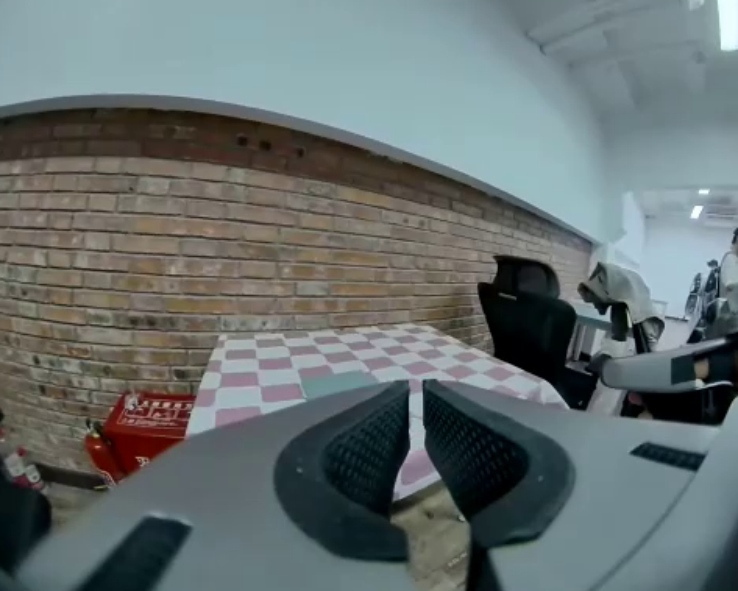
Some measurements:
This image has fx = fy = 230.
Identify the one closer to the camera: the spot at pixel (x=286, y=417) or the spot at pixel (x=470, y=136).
the spot at pixel (x=286, y=417)
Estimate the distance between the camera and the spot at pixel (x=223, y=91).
18.7 inches
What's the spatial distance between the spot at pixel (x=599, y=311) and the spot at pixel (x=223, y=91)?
79.5 inches
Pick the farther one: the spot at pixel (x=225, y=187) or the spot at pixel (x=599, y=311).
the spot at pixel (x=599, y=311)
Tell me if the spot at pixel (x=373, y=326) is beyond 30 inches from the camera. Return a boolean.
true
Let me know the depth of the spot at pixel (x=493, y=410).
2.9 inches
